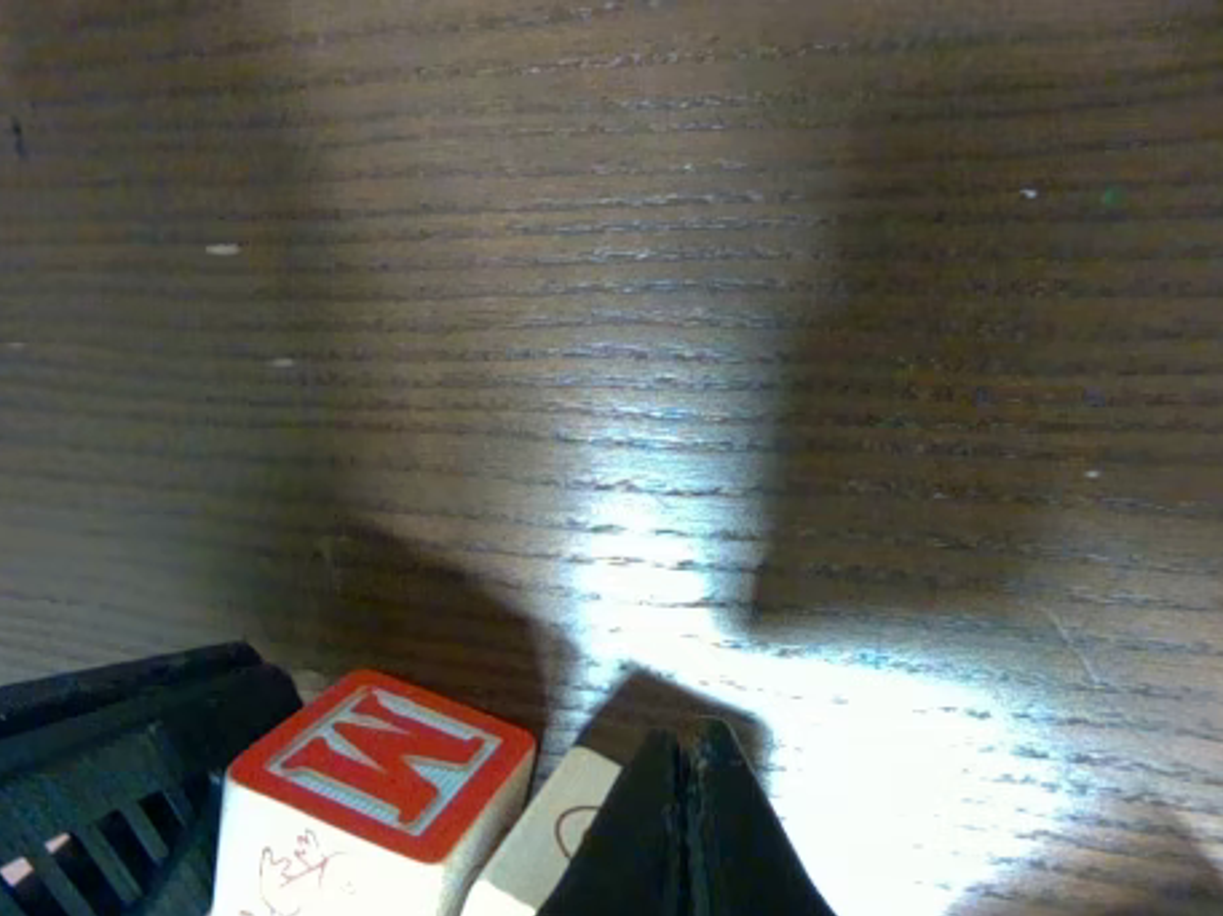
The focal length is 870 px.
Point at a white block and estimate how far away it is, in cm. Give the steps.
Position in the image: (375, 794)
Edge pixels: (222, 810), (496, 838)
Size in the image = sqrt((496 - 222)**2 + (838 - 810)**2) = 275 px
Actual size ~ 3.3 cm
Distance = focal length * actual size / size in the image = 870 * 3.3 / 275 = 10.4 cm
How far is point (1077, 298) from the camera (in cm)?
9.2
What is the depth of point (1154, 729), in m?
0.100
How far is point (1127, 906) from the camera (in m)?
0.106
